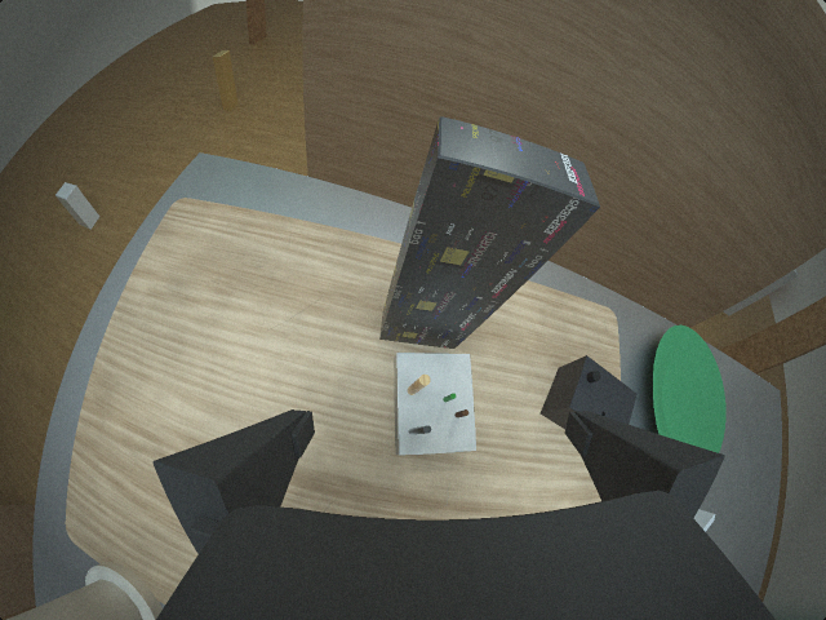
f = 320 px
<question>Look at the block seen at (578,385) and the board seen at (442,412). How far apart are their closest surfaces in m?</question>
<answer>0.075</answer>
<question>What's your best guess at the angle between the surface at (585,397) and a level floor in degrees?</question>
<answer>0</answer>
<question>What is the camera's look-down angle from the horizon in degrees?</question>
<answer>65</answer>
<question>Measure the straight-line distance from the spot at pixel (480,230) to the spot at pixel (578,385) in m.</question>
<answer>0.187</answer>
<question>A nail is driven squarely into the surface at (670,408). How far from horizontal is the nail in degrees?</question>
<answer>89</answer>
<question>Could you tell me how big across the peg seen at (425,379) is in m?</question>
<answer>0.007</answer>
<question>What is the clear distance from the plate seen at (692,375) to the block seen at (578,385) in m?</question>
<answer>0.060</answer>
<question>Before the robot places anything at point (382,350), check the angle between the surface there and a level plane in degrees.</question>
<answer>0</answer>
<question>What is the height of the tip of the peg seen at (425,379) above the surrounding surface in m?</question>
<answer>0.046</answer>
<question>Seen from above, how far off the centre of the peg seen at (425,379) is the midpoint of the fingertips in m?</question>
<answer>0.036</answer>
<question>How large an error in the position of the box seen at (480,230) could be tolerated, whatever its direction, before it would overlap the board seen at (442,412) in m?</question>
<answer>0.009</answer>
